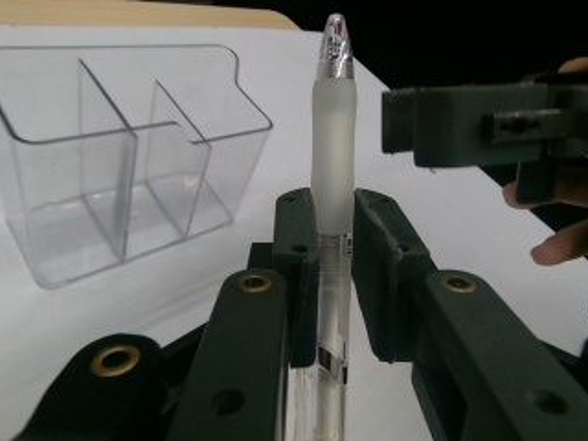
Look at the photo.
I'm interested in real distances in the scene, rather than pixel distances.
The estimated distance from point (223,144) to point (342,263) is 130 millimeters.
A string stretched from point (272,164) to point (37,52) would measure 198 millimeters.
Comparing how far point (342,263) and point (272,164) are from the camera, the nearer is point (342,263).
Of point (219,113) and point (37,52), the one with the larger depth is point (219,113).
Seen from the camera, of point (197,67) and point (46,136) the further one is point (197,67).
